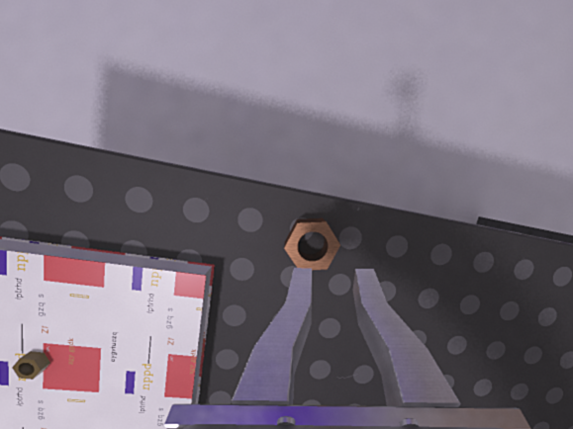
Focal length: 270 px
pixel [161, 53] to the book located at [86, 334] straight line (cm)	86.2
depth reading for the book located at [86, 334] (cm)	21.1
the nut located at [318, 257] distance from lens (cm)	21.5
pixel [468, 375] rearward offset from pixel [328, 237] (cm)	4.0
